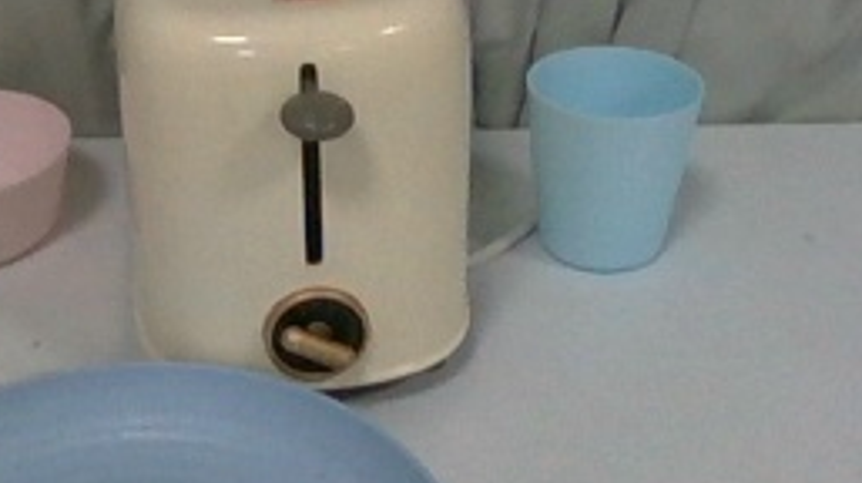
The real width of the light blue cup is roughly 6.4 centimeters.
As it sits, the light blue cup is 8.1 centimeters tall.
